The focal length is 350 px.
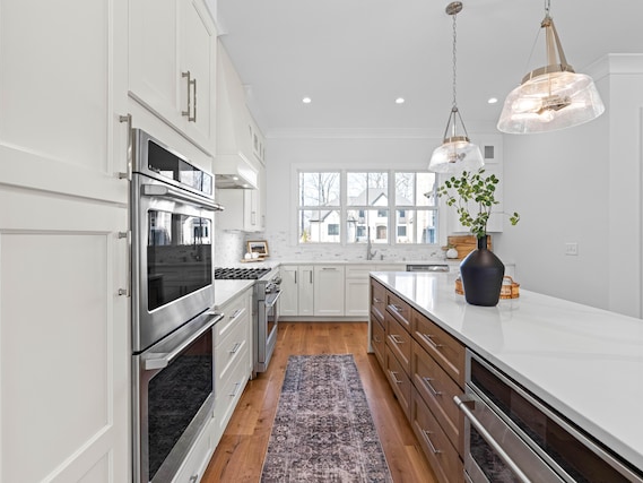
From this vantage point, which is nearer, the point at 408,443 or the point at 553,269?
the point at 408,443

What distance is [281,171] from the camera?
208 inches

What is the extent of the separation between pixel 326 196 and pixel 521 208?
2726 mm

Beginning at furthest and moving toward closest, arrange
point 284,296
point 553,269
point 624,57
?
point 284,296 > point 553,269 > point 624,57

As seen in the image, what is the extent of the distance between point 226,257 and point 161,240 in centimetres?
306

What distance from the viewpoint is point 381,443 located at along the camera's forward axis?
1974 mm

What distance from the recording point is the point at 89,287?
2.64ft

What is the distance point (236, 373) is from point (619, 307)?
11.6 feet

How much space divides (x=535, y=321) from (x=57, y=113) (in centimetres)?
170

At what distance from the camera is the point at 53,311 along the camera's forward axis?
2.26 feet

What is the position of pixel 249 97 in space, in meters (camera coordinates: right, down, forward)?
(-0.81, -1.59, 3.83)

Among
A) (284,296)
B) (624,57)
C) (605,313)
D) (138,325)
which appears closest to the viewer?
(138,325)

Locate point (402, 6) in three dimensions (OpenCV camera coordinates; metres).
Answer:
(0.58, -1.68, 2.49)

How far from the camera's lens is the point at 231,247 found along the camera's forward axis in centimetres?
434

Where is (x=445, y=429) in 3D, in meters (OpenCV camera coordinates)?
(0.51, 0.77, 1.44)

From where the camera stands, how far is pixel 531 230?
4515 millimetres

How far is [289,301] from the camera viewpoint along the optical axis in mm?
4830

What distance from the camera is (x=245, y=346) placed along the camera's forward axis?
2.54 meters

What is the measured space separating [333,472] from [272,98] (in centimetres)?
372

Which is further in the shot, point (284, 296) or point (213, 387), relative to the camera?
point (284, 296)

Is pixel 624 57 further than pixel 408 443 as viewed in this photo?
Yes

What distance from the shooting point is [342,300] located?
4849 mm

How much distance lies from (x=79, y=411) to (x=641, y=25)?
4.24 m
